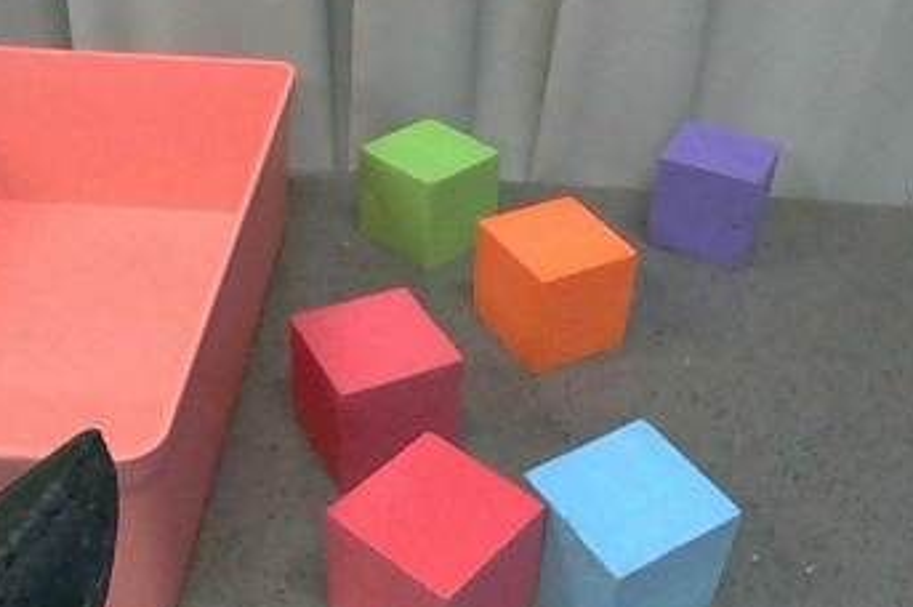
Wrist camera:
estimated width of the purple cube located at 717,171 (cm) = 6
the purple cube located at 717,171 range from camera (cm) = 63
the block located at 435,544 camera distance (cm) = 38
